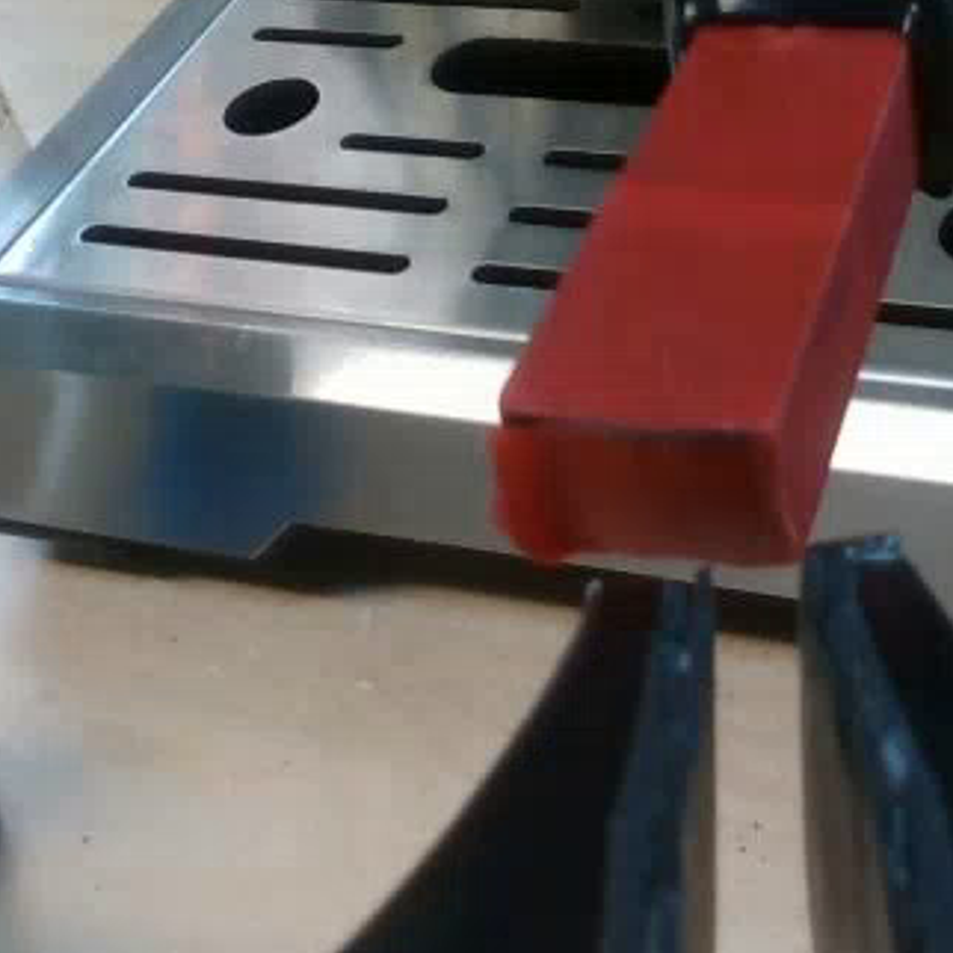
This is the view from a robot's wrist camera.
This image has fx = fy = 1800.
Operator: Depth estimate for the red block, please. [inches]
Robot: That's 4.9in.
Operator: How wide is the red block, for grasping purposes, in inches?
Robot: About 0.9in.
